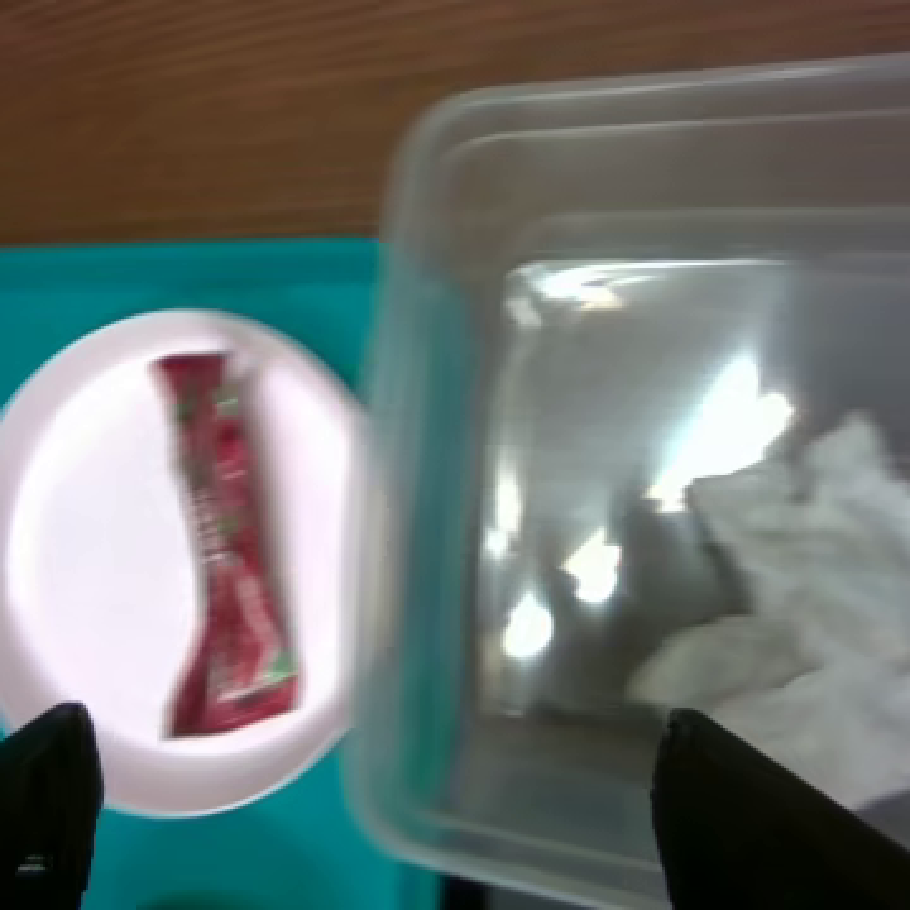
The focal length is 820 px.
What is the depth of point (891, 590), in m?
0.208
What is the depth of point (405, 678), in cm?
21.4
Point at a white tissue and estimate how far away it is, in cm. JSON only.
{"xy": [880, 645], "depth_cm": 20.6}
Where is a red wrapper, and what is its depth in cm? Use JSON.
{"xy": [241, 678], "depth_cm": 30.5}
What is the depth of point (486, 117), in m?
0.200
